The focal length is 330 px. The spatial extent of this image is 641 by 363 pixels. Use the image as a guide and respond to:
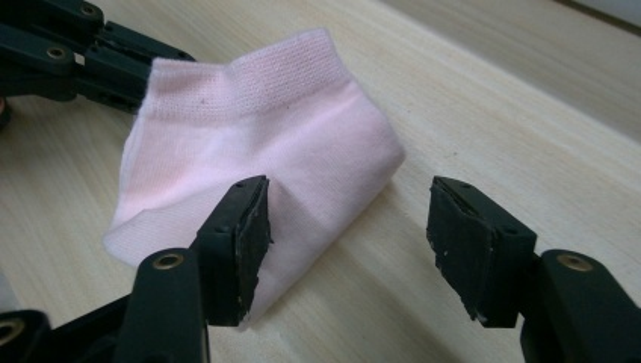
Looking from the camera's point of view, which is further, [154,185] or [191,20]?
[191,20]

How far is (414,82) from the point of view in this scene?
141 mm

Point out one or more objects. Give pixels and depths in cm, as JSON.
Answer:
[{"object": "sock", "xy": [259, 144], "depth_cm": 11.9}]

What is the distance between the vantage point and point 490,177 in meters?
0.121

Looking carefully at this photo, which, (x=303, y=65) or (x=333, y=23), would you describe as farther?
(x=333, y=23)

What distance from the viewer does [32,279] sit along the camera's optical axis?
135 mm

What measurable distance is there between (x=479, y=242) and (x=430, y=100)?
3.29 inches

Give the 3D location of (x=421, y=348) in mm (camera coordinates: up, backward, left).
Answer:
(-54, -105, -32)

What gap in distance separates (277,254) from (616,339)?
0.261 feet

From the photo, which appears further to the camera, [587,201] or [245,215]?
[587,201]

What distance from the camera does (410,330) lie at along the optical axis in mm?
107

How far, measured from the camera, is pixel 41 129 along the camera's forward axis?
0.540 feet

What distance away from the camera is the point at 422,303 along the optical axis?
110 millimetres

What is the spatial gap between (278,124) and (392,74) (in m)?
0.059

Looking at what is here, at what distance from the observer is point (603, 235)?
0.109m

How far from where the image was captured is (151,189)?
4.81 inches

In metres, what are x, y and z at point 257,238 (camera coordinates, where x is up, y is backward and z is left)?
(-0.014, -0.078, 0.015)

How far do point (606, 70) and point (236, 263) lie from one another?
0.517 feet
